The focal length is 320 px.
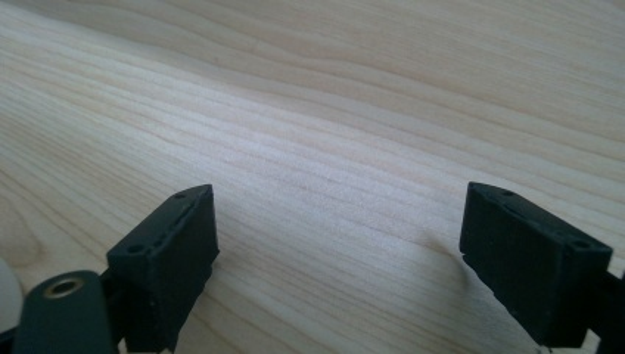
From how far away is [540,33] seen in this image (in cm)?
17.0

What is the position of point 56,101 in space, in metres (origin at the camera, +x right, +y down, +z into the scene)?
(-0.112, -0.033, 0.140)

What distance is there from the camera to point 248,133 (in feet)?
0.438

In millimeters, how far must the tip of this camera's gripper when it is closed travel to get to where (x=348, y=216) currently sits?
10

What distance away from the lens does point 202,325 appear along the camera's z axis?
98mm

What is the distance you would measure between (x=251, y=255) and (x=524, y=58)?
16.2 centimetres

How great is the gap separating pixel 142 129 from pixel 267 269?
80 mm

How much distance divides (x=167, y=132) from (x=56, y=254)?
58 mm

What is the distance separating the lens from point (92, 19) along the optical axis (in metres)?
0.167

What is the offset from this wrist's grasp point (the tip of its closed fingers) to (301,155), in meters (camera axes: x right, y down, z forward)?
(-0.013, -0.015, 0.016)

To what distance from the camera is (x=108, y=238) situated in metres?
0.110

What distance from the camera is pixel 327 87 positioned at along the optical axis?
14.7 cm

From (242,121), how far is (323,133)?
0.035 meters

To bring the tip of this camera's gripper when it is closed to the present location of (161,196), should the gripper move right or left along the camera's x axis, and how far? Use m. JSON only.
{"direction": "left", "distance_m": 0.065}

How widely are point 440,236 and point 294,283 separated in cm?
5.4

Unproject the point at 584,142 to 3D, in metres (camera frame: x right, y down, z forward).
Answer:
(0.116, -0.015, 0.135)

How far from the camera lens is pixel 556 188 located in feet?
0.407

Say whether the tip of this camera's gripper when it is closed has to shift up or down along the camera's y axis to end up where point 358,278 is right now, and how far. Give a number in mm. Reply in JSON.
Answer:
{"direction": "down", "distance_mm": 27}

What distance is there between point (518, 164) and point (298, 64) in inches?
4.16

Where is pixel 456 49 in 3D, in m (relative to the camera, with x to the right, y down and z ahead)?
(0.073, -0.065, 0.162)

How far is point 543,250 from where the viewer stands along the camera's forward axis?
0.213 ft

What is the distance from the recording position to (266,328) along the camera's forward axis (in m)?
0.098

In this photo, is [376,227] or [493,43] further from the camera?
[493,43]

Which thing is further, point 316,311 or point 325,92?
point 325,92
